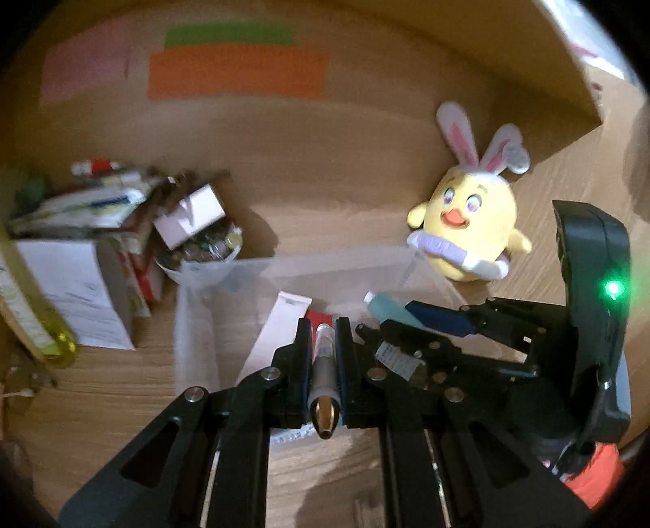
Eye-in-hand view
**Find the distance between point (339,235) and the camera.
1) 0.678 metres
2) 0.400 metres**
2

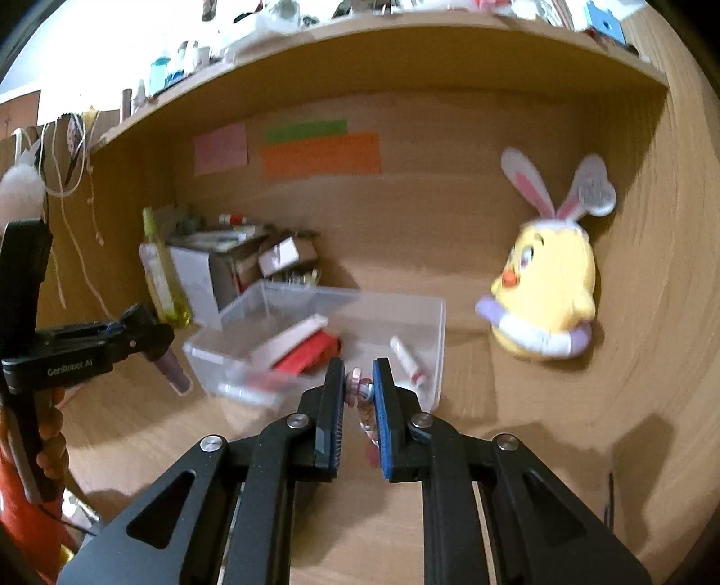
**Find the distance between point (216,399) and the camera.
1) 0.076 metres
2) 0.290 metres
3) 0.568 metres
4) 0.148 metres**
2

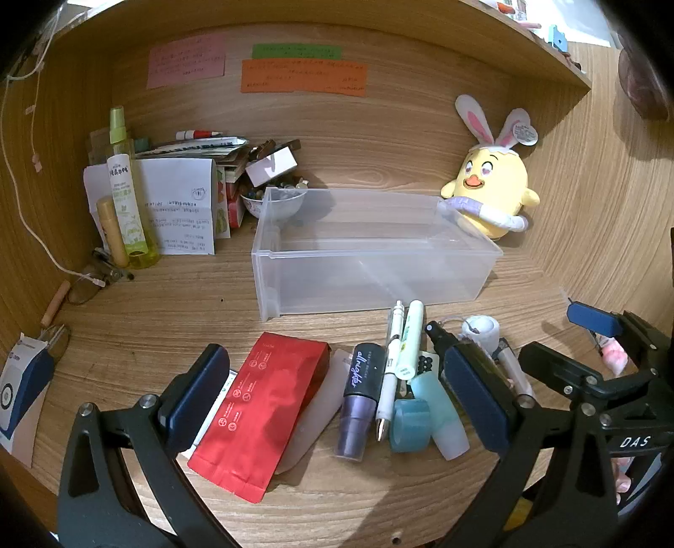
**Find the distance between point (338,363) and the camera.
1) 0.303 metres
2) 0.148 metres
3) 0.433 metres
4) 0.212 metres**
4

